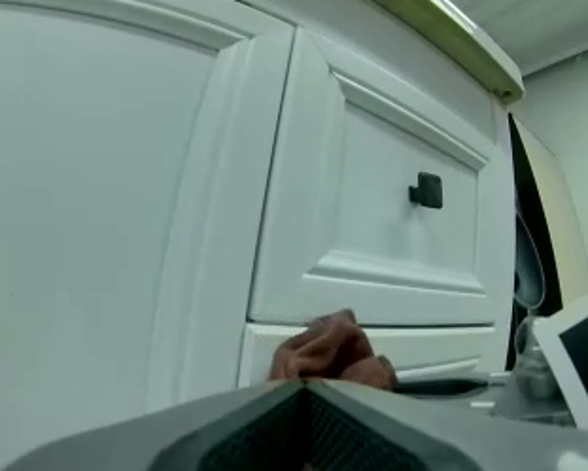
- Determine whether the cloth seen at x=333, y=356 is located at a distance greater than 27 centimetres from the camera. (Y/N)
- N
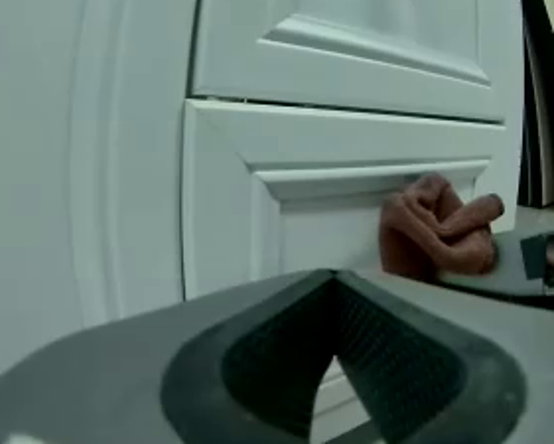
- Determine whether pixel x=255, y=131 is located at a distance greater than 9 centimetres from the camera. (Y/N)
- Y
